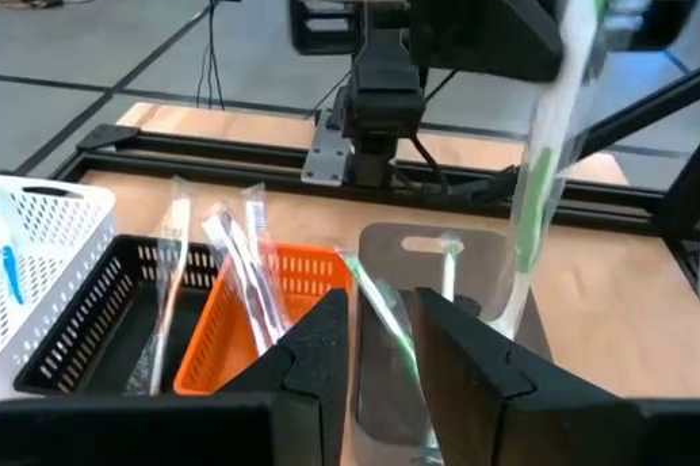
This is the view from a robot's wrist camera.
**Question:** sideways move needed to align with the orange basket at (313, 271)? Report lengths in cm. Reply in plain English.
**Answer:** Laterally, the orange basket at (313, 271) lies away from the gripper tips by 3.2 cm to the left.

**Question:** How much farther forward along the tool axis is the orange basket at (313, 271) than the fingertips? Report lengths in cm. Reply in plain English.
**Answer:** The approach depth from the fingertips to the orange basket at (313, 271) is about 27.0 cm.

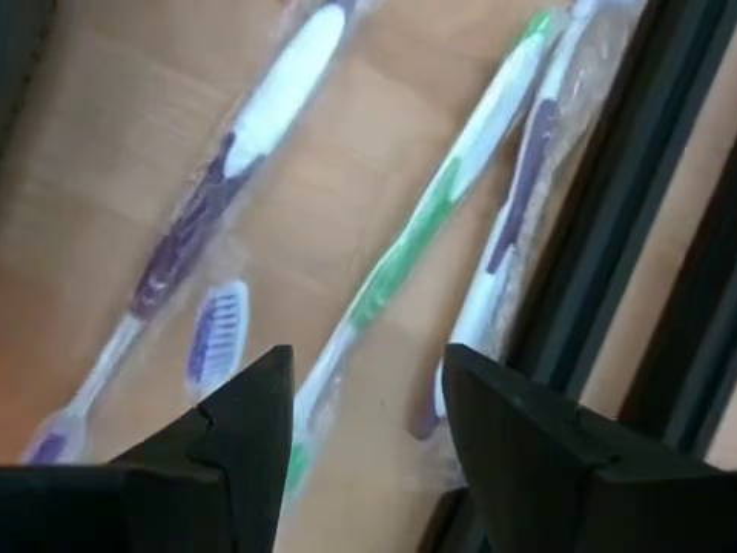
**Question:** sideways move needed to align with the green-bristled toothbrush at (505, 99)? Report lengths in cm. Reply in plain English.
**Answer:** Laterally, the green-bristled toothbrush at (505, 99) lies away from the gripper tips by 5.0 cm to the right.

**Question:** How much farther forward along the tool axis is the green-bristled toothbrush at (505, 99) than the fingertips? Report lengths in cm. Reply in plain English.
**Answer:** The approach depth from the fingertips to the green-bristled toothbrush at (505, 99) is about 7.4 cm.

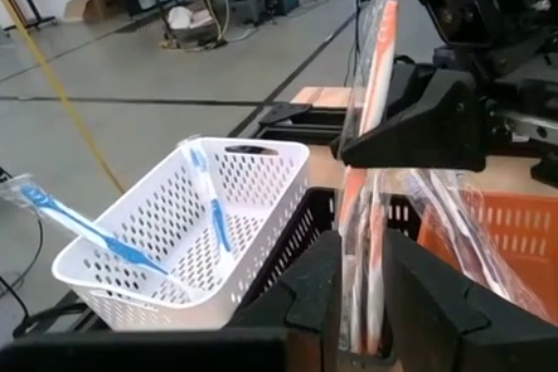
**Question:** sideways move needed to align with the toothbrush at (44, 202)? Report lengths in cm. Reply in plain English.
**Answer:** Laterally, the toothbrush at (44, 202) lies away from the gripper tips by 22.5 cm to the left.

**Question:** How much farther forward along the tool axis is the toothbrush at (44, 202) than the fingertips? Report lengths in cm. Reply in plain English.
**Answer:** The approach depth from the fingertips to the toothbrush at (44, 202) is about 19.0 cm.

